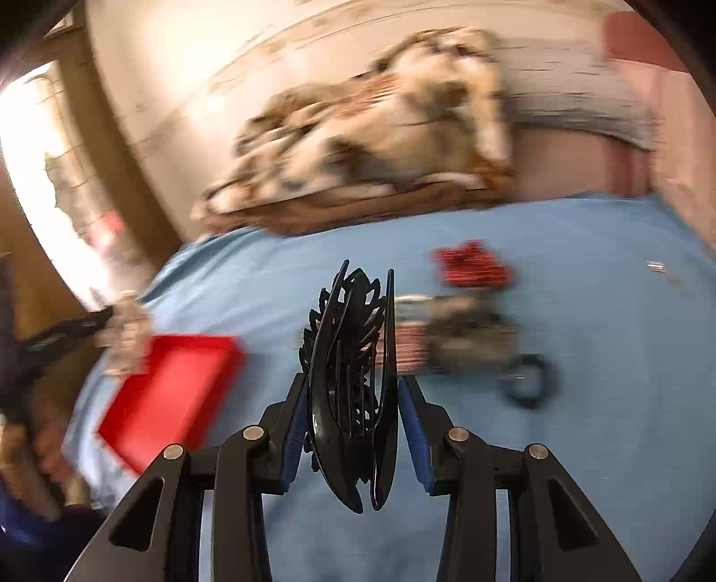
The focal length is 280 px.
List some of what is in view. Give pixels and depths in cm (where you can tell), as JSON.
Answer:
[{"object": "scrunchie", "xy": [128, 327], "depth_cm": 20.7}, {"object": "red tray", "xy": [175, 390], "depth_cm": 34.9}, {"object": "dark hair tie", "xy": [528, 381]}]

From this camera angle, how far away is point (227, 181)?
26.18 inches

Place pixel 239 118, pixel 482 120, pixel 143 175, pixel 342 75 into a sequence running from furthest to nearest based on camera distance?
1. pixel 143 175
2. pixel 239 118
3. pixel 342 75
4. pixel 482 120

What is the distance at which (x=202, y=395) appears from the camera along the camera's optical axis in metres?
0.283

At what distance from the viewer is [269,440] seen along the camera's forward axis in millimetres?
75

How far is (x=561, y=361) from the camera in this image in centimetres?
21.2

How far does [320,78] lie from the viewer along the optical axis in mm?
613

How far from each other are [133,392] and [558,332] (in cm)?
64.3

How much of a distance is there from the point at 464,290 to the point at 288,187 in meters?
0.415

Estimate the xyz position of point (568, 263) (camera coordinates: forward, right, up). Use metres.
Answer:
(0.288, 0.297, 0.065)

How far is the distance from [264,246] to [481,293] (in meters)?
0.501

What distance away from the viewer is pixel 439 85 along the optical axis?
1.131 ft

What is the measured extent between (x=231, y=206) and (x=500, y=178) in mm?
630

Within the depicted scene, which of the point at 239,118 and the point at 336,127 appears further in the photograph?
the point at 239,118

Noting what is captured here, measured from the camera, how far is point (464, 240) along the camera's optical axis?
400 mm

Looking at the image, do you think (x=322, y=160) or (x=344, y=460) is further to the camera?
(x=322, y=160)

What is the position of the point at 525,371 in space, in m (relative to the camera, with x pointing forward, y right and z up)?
(0.222, 0.165, -0.059)

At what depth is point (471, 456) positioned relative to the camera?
65mm
